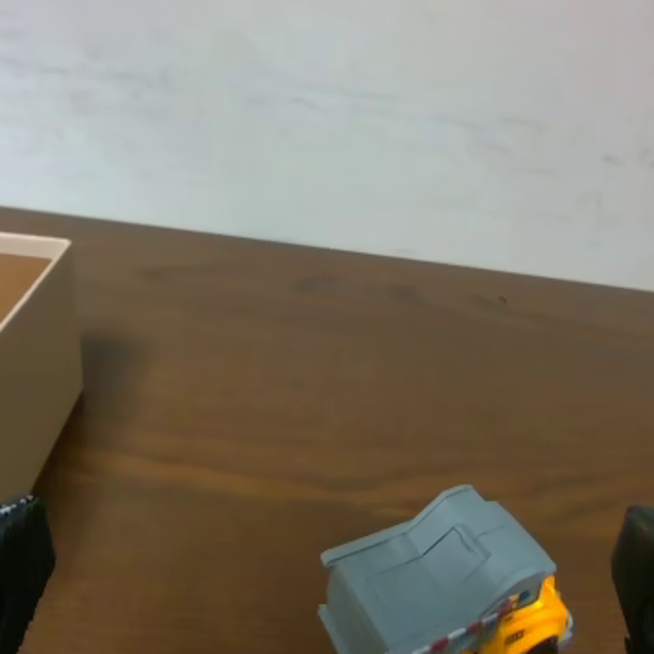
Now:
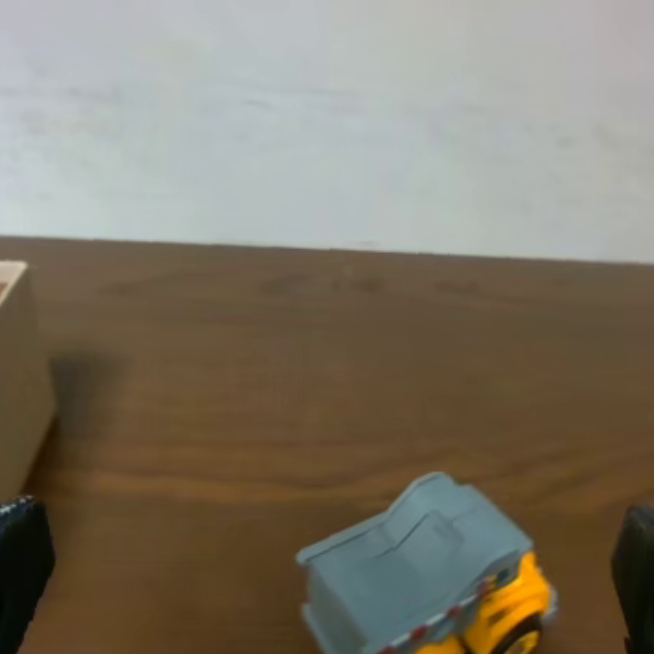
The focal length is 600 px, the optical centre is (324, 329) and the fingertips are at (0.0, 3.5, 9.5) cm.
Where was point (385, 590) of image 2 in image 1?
[407, 599]
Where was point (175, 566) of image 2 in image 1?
[195, 555]
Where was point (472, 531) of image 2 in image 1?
[497, 548]
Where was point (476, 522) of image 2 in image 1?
[501, 539]
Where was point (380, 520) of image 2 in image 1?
[406, 528]
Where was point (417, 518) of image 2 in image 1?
[443, 530]
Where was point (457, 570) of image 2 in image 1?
[481, 586]
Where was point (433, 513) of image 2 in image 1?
[460, 526]
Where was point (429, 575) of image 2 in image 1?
[451, 588]
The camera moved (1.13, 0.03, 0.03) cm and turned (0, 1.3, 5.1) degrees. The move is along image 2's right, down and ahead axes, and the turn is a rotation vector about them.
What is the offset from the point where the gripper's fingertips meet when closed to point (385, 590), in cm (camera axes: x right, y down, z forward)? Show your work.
Match in image 1: (407, 599)
Lens distortion: small
Corrected for the turn = (407, 599) rotated by (0, -1.3, -5.1) degrees = (417, 590)
Disparity in x = 417 − 385 = 32 px
Pixels from centre = 417 − 324 = 93 px
Depth = (focal length × move right − pixels from centre × move ahead) ÷ disparity = (600 × 1.13 − 93 × 0.03) ÷ 32 = (678 − 2.79) ÷ 32 = 675.21 ÷ 32 = 21.1 cm
Right of the camera = (x − centre x) × depth ÷ focal length = (385 − 324) × 21.1 ÷ 600 = 2.1 cm
Down from the camera = (y − centre y) × depth ÷ focal length = (590 − 329) × 21.1 ÷ 600 = 9.2 cm
From the fingertips = (right, down, depth) − fingertips = (2.1, 9.2, 21.1) − (0.0, 3.5, 9.5) = (2.1, 5.7, 11.6) cm
Would the fingertips close on that exact spot? no
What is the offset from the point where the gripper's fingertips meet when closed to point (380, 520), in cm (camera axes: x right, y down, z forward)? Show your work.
Match in image 1: (406, 528)
Lens distortion: small
Corrected for the turn = (406, 528) rotated by (0, -1.3, -5.1) degrees = (409, 520)
Disparity in x = 409 − 380 = 29 px
Pixels from centre = 409 − 324 = 85 px
Depth = (focal length × move right − pixels from centre × move ahead) ÷ disparity = (600 × 1.13 − 85 × 0.03) ÷ 29 = (678 − 2.55) ÷ 29 = 675.45 ÷ 29 = 23.3 cm
Right of the camera = (x − centre x) × depth ÷ focal length = (380 − 324) × 23.3 ÷ 600 = 2.2 cm
Down from the camera = (y − centre y) × depth ÷ focal length = (520 − 329) × 23.3 ÷ 600 = 7.4 cm
From the fingertips = (right, down, depth) − fingertips = (2.2, 7.4, 23.3) − (0.0, 3.5, 9.5) = (2.2, 3.9, 13.8) cm
Would the fingertips close on that exact spot? no
